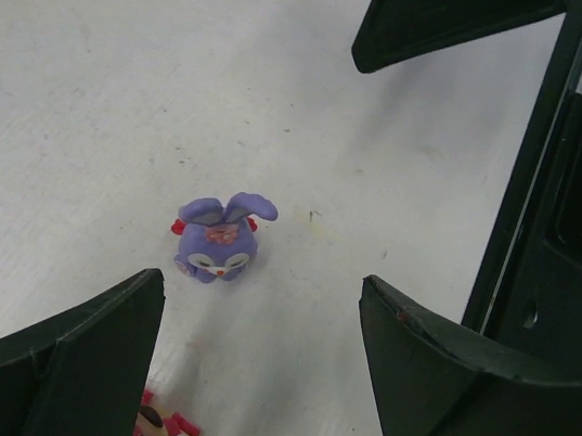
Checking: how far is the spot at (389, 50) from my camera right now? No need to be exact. About 177 millimeters.
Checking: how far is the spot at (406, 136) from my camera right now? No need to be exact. About 296 millimeters.
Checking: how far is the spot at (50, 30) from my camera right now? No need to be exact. About 280 millimeters.
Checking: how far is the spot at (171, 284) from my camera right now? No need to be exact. About 225 millimeters.
